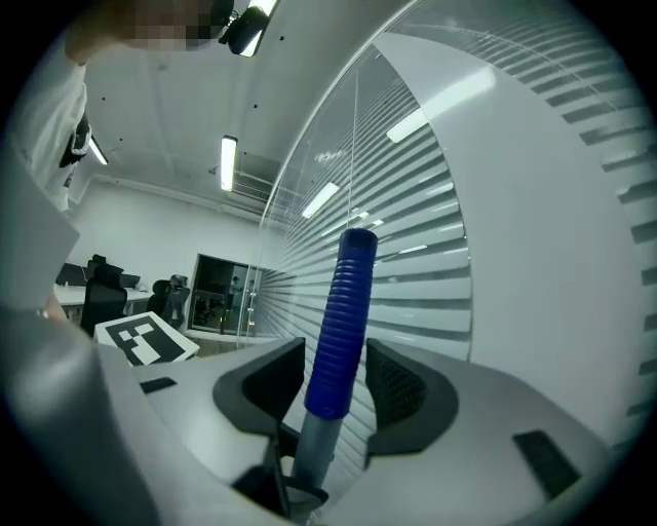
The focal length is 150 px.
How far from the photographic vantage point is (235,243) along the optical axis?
3.437 meters

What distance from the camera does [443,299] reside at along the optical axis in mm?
118

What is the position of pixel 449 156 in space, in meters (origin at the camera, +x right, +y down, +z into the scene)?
(0.123, -0.112, 0.119)

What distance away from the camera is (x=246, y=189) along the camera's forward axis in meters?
3.057

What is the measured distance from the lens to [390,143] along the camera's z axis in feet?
0.711

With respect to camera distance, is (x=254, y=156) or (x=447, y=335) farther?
(x=254, y=156)

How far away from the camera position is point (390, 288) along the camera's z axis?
17.1 centimetres

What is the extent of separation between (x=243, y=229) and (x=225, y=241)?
549 millimetres

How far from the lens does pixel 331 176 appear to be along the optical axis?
39.5 centimetres

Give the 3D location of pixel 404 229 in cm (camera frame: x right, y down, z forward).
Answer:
(8.7, -4.0, 17.0)

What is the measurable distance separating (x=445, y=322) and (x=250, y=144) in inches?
140.43

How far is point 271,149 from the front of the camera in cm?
245.5

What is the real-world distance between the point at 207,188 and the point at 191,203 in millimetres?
553

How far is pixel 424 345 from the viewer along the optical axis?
4.76 inches

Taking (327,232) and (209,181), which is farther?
(209,181)

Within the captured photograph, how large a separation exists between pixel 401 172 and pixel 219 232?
164.88 inches

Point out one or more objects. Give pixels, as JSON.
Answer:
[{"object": "ribbed blue grip", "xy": [345, 303]}]

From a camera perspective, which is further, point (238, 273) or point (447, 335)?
point (238, 273)
